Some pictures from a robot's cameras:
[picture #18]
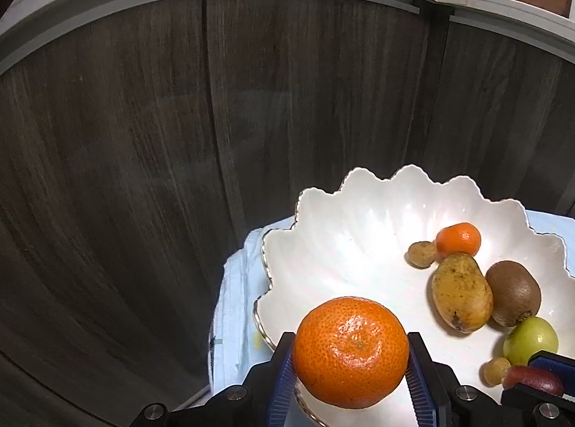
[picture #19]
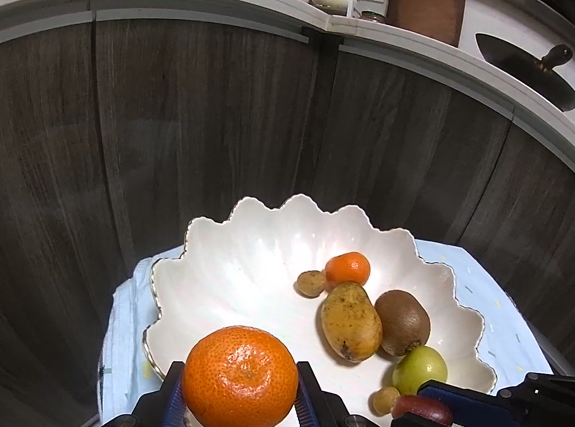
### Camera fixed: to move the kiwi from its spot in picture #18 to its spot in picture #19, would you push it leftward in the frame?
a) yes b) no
a

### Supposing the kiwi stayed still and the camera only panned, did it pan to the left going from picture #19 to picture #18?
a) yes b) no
a

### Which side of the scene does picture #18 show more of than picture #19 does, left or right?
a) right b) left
b

